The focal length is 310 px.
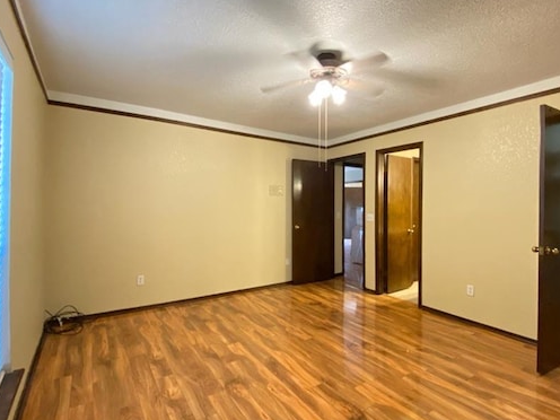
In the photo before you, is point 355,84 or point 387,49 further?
point 355,84

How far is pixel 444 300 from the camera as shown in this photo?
3507 mm

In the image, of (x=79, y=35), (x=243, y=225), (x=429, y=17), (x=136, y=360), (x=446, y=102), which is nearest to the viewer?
(x=429, y=17)

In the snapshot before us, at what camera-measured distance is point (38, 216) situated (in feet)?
9.23

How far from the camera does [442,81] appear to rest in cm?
275

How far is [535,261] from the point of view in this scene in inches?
108

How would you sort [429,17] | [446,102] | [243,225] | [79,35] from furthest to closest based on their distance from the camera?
[243,225], [446,102], [79,35], [429,17]

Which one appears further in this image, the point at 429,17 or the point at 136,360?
the point at 136,360

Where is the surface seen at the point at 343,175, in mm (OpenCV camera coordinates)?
(1184, -632, 5588)

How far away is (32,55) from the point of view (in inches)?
93.0

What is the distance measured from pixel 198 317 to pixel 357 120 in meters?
3.15

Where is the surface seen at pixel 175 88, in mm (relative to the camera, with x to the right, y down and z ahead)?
(-1019, -1195, 3072)

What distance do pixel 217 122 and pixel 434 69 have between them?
8.94ft

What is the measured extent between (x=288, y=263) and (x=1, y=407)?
3.79 meters

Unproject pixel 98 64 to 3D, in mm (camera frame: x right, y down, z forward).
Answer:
(-1494, -1203, 2618)

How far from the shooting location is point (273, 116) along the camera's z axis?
3.97 meters

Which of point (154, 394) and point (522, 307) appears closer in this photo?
point (154, 394)

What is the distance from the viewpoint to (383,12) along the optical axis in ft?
5.86

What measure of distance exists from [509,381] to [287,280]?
10.5ft

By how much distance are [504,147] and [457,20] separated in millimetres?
1693

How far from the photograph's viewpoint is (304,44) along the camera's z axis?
2169mm

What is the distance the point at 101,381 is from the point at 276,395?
4.18 ft

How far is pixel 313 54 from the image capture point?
90.2 inches
